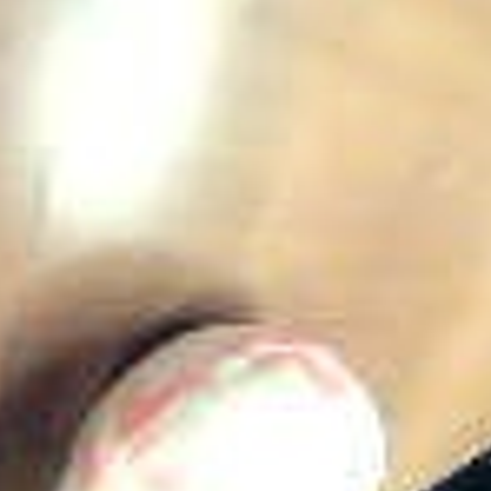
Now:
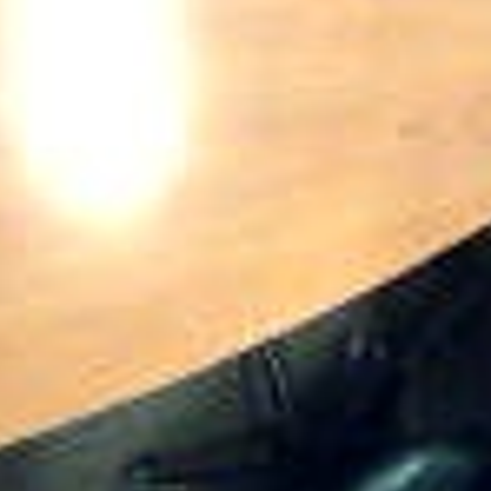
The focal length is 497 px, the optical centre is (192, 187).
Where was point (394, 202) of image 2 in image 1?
out of view
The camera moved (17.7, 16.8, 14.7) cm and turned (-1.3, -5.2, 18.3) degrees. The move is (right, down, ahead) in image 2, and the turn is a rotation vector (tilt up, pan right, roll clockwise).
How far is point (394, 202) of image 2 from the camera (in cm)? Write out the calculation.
In image 1: out of view, so can't triangulate
Depth by eye ≈ 19.1 cm
